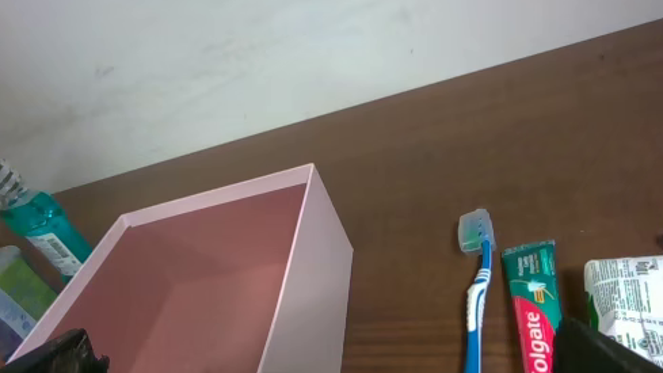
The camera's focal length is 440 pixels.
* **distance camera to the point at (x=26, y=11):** 24.7 in
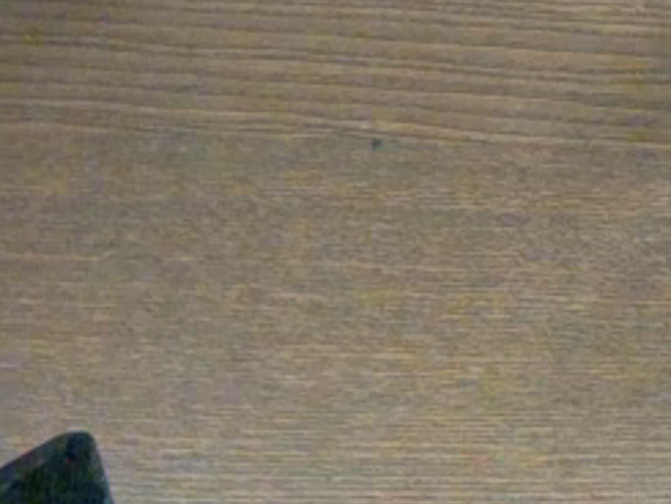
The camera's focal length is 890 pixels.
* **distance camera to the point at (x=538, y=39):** 12.2 in
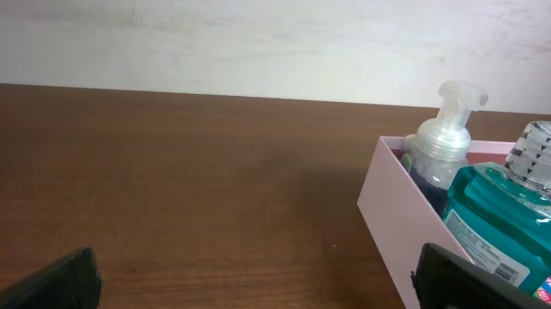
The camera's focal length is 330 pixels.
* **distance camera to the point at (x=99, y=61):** 21.8 in
